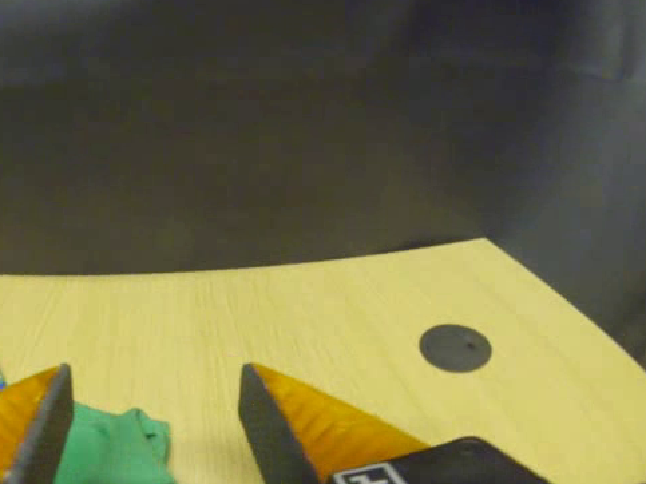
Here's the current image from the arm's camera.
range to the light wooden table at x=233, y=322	30.1 centimetres
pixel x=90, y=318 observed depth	27.3 centimetres
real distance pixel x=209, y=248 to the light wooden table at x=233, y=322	7.9 centimetres
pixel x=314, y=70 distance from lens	26.8 centimetres
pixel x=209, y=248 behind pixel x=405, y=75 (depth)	4.7 centimetres
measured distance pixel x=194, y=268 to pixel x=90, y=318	10.4 centimetres
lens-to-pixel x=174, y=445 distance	19.5 centimetres
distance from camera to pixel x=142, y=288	32.1 centimetres
